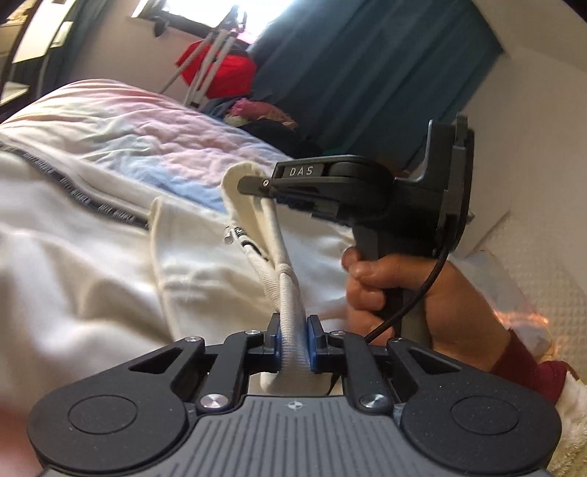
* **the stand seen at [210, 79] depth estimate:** 105.8 centimeters
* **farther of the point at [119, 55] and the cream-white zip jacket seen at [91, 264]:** The point at [119, 55]
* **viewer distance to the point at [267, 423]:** 5.3 centimeters
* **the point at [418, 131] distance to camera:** 179.3 centimeters
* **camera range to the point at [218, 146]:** 54.8 centimeters
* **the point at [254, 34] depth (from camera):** 122.8 centimeters
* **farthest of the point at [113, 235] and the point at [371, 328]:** The point at [113, 235]
